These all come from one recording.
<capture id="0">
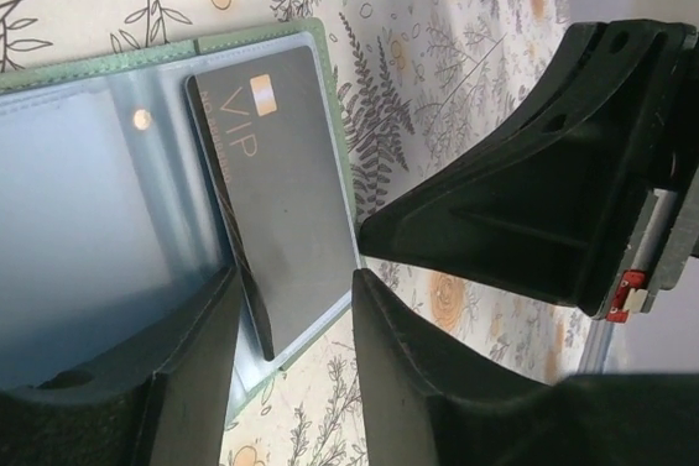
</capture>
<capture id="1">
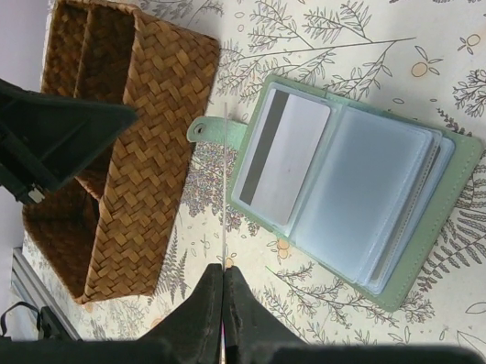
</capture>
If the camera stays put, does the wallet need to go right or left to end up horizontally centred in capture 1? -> left
